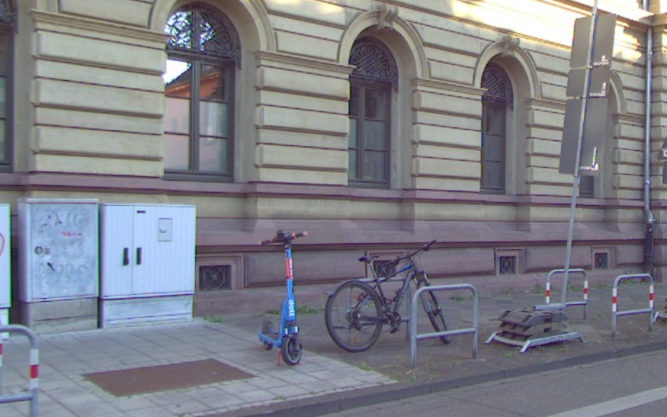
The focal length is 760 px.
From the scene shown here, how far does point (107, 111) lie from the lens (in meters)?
9.66

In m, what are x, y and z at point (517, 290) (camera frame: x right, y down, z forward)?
(3.38, 1.45, 13.58)

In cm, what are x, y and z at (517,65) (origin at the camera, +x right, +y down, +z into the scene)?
(359, -268, 1447)

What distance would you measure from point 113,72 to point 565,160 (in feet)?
18.7

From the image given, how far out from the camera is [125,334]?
853cm

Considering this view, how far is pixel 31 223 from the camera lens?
8529 millimetres

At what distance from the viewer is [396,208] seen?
12739 millimetres

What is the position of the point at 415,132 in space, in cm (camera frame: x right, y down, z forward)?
(139, -124, 1267)

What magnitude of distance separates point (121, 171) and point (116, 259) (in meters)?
1.25

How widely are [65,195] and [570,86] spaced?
607 centimetres

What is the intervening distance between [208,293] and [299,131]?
267 cm

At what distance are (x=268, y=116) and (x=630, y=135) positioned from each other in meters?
9.26

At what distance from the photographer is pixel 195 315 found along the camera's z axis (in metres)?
10.00

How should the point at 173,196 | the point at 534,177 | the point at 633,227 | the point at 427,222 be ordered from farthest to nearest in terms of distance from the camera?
1. the point at 633,227
2. the point at 534,177
3. the point at 427,222
4. the point at 173,196

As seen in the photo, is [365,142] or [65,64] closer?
[65,64]

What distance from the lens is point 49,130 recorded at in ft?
30.2

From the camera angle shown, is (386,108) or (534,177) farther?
(534,177)

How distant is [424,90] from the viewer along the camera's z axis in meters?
12.7

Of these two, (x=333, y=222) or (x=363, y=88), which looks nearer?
(x=333, y=222)

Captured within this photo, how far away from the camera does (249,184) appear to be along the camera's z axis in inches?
430

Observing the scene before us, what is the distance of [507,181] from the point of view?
48.2 ft

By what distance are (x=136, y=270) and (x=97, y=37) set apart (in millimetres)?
2817

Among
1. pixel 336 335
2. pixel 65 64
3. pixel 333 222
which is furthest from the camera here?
pixel 333 222
